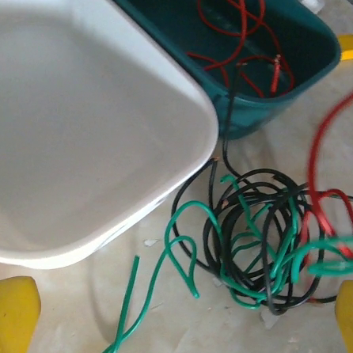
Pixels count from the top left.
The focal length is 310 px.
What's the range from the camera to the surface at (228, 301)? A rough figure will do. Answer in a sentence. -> Its depth is about 21 centimeters.
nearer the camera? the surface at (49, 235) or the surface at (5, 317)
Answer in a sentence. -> The nearer one is the surface at (5, 317).
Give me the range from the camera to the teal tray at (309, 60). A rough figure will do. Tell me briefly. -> Maybe 30 centimeters.
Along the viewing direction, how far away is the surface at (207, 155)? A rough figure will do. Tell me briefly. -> Roughly 19 centimeters.
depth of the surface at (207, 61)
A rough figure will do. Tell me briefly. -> Roughly 32 centimeters from the viewpoint.
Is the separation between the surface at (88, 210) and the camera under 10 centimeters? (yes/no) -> no
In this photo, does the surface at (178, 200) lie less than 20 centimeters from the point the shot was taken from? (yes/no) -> no
